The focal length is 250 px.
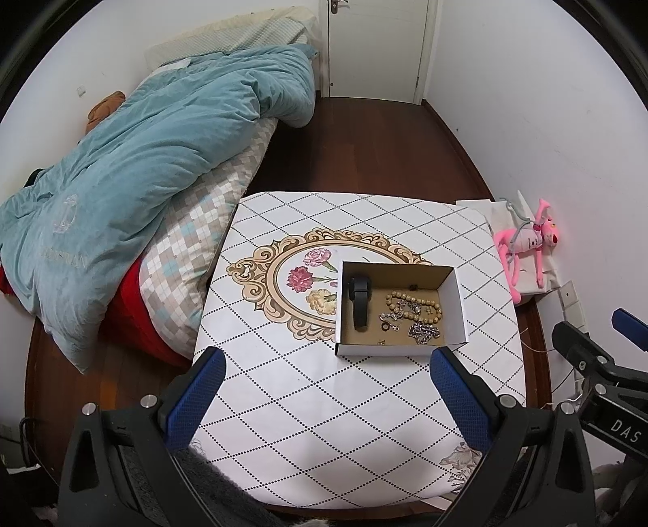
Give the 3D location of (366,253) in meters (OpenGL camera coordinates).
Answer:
(0.072, 0.039, -0.442)

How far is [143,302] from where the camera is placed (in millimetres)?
370

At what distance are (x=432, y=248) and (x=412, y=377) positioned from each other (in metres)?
0.25

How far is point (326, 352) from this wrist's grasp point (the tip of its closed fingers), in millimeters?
238

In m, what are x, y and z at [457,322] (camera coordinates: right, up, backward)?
(0.189, -0.068, -0.318)

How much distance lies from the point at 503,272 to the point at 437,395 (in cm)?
29.1

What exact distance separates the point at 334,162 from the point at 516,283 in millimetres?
1090

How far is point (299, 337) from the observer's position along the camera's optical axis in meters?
0.37

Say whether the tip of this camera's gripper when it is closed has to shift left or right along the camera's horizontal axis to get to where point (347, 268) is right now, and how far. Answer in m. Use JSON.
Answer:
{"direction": "right", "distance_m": 0.031}

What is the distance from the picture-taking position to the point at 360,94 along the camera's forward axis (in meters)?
1.81

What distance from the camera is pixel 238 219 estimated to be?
1.597 ft

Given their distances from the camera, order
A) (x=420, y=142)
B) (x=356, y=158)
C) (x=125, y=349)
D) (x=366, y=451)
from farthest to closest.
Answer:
(x=420, y=142)
(x=356, y=158)
(x=125, y=349)
(x=366, y=451)

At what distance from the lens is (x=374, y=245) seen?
451 mm

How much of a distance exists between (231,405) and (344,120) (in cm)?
186.8

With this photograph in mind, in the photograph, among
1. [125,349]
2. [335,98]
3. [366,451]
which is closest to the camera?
[366,451]

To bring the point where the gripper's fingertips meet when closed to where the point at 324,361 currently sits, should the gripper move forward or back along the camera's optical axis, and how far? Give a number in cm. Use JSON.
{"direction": "forward", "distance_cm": 21.7}

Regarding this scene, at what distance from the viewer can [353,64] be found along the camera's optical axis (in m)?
1.53

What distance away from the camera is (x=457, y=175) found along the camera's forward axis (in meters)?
1.28

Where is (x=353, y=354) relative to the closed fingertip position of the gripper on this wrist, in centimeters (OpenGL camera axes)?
(3.9, -7.7, -20.8)

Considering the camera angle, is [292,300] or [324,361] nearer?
[324,361]

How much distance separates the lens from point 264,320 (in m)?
0.38

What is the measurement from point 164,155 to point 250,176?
10.30 inches

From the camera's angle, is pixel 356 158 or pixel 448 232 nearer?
pixel 448 232

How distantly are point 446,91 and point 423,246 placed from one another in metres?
1.75

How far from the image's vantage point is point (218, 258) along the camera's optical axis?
1.564 ft

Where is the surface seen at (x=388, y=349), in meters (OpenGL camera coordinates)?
(0.081, -0.097, -0.308)

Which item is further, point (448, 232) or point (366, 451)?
point (448, 232)
